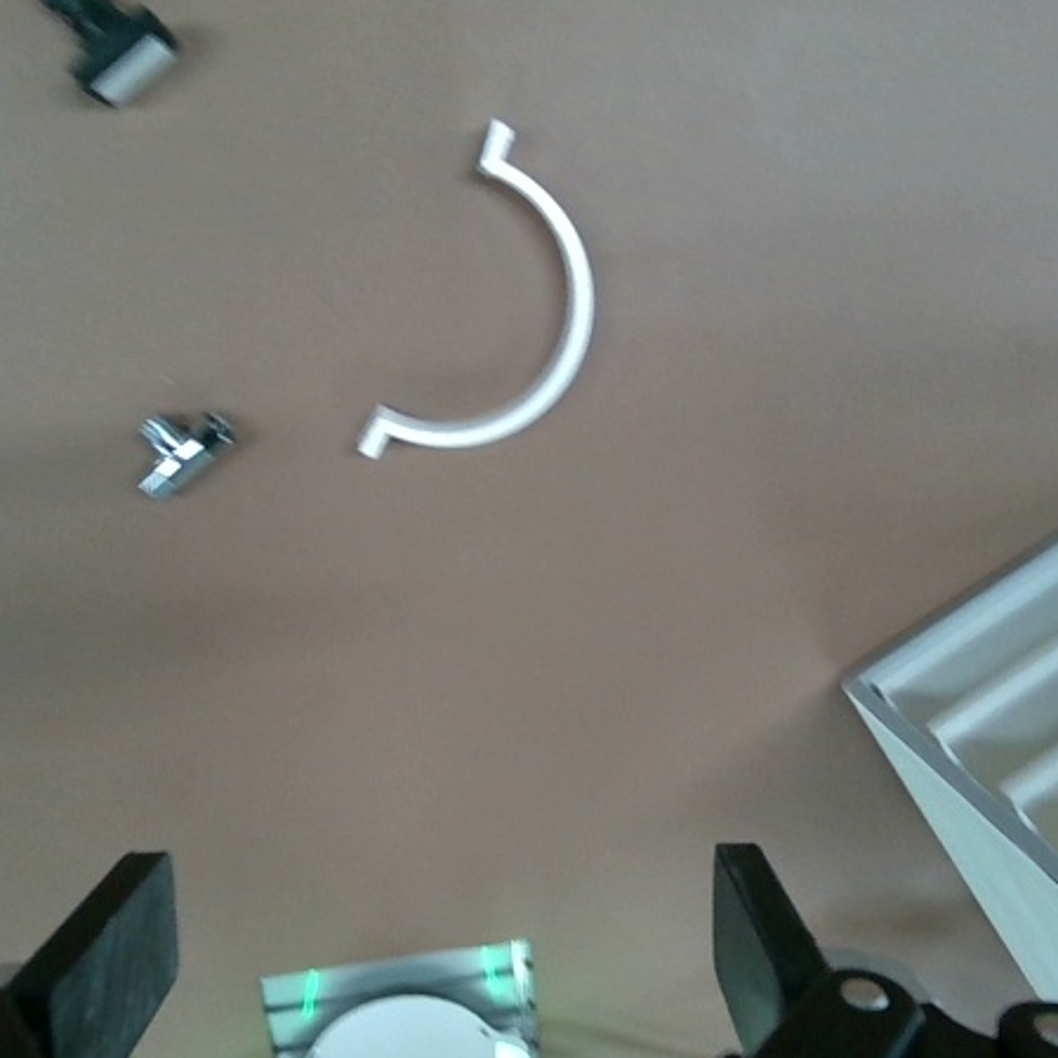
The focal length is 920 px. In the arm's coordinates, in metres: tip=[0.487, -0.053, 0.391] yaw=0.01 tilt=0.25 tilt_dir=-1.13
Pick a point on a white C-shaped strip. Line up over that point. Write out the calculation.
White C-shaped strip: at (387, 425)
Where the gripper would land: (418, 430)
Offset right in the image ~ -0.018 m
Offset up in the image ~ 0.003 m
Image right, in the arm's axes = (cos(yaw), sin(yaw)) = (cos(0.01), sin(0.01)) = (1.000, 0.010)
Image up, in the arm's axes = (-sin(yaw), cos(yaw)) = (-0.010, 1.000)
Move = offset right * image right + offset up * image up = -0.018 * (1.000, 0.010) + 0.003 * (-0.010, 1.000) = (-0.018, 0.003) m
Goal = tip + move = (0.487, -0.053) + (-0.018, 0.003) = (0.469, -0.050) m
Length of the move = sqrt((-0.018)**2 + 0.003**2) = 0.018 m
Lined up before the move (within 0.02 m)? 0.018 < 0.02, so yes
